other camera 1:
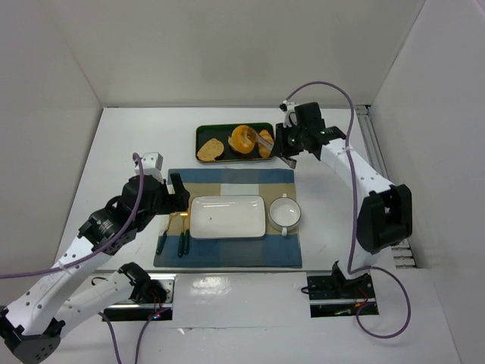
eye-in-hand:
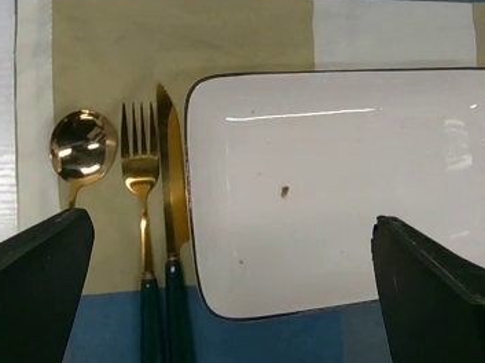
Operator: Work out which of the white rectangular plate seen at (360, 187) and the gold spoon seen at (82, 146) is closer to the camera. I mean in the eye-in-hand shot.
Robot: the gold spoon
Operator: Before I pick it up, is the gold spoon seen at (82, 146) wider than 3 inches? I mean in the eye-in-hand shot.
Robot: no
